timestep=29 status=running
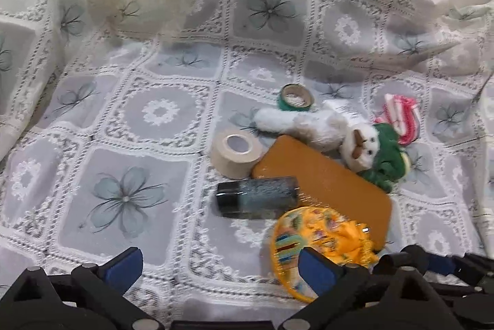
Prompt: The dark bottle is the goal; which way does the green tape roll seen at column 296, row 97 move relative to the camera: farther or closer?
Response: closer

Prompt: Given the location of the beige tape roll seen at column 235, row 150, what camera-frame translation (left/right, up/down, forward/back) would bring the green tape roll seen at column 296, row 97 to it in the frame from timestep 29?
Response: 9.2 cm left; 9.3 cm down; 9.4 cm back

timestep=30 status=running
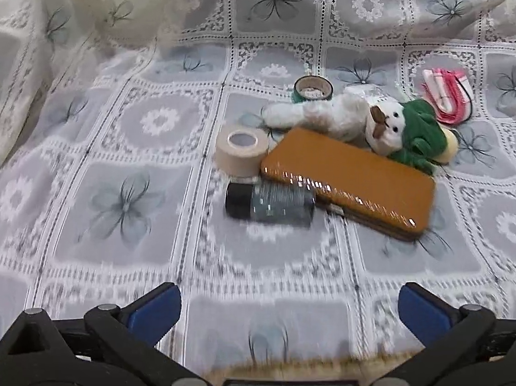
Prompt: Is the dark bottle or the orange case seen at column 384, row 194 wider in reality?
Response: the orange case

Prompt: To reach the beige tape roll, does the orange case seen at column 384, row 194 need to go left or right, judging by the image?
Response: left

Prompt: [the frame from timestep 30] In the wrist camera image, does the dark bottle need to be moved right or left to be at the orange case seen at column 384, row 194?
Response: right

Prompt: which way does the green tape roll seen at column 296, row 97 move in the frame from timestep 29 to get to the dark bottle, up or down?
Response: down

